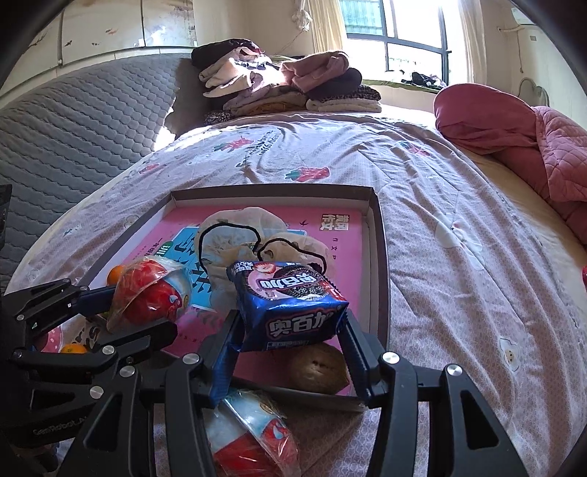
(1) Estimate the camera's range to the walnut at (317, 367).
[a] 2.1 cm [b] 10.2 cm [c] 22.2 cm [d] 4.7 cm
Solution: [b] 10.2 cm
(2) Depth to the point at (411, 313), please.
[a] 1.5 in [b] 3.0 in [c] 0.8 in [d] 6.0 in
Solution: [d] 6.0 in
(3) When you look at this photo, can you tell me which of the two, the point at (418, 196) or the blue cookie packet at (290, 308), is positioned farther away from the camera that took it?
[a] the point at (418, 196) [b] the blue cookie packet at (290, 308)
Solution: [a] the point at (418, 196)
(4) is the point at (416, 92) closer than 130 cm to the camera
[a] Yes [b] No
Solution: [b] No
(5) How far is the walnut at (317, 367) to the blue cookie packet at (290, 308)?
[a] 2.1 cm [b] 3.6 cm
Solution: [b] 3.6 cm
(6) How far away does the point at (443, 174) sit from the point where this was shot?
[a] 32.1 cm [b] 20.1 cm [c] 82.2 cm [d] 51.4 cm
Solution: [a] 32.1 cm
